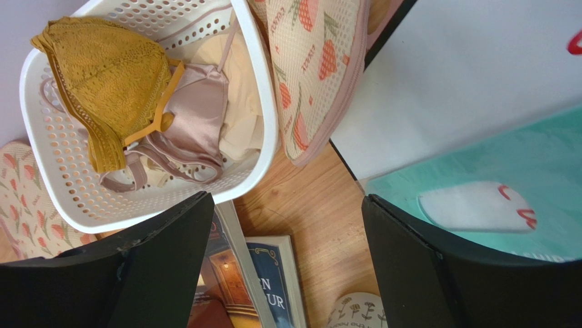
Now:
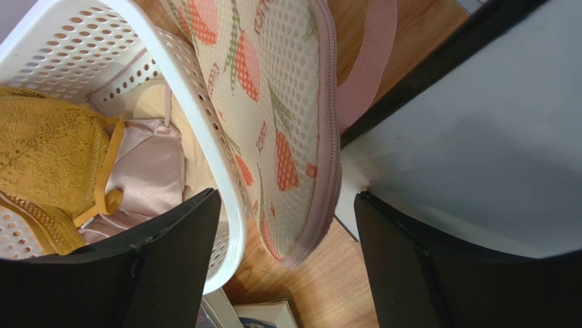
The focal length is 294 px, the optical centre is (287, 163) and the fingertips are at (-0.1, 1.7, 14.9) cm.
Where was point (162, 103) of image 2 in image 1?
[220, 51]
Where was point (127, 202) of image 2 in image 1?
[175, 128]
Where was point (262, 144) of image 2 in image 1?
[307, 63]
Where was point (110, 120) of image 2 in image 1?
[172, 61]
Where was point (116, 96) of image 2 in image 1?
[177, 47]
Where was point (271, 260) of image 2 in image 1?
[281, 199]
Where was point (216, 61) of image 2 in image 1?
[283, 6]
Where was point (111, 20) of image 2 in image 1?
out of view
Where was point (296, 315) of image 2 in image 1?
[294, 252]
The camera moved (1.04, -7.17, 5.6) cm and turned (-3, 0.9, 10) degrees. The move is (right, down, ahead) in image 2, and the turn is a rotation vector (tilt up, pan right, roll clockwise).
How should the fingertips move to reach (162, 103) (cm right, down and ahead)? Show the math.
Match in image 1: (220, 51)
Lens distortion: small
With the camera's turn undone = (220, 51) rotated by (3, -0.9, -10) degrees = (193, 47)
Parallax in y = 47 - 103 = -56 px
Pixels from centre = 47 - 163 = -116 px
Depth = (focal length * move down - pixels from centre * move ahead) / parallax = (294 * (-7.17) - (-116) * 5.6) / (-56) = (-2107.98 - (-649.6)) / (-56) = -1458.38 / (-56) = 26.0 cm
Right of the camera = (x - centre x) * depth / focal length = (162 - 287) * 26.0 / 294 = -11.1 cm
Down from the camera = (y - centre y) * depth / focal length = (103 - 163) * 26.0 / 294 = -5.3 cm
Offset = (right, down, depth) - fingertips = (-11.1, -5.3, 26.0) - (-0.1, 1.7, 14.9) = (-11.0, -7.0, 11.1) cm
Between the fingers? no
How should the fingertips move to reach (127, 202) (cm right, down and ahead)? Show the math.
Match in image 1: (175, 128)
Lens distortion: small
With the camera's turn undone = (175, 128) rotated by (3, -0.9, -10) degrees = (163, 133)
Parallax in y = 133 - 202 = -69 px
Pixels from centre = 133 - 163 = -30 px
Depth = (focal length * move down - pixels from centre * move ahead) / parallax = (294 * (-7.17) - (-30) * 5.6) / (-69) = (-2107.98 - (-168)) / (-69) = -1939.98 / (-69) = 28.1 cm
Right of the camera = (x - centre x) * depth / focal length = (127 - 287) * 28.1 / 294 = -15.3 cm
Down from the camera = (y - centre y) * depth / focal length = (202 - 163) * 28.1 / 294 = 3.7 cm
Offset = (right, down, depth) - fingertips = (-15.3, 3.7, 28.1) - (-0.1, 1.7, 14.9) = (-15.2, 2.0, 13.2) cm
Between the fingers? no
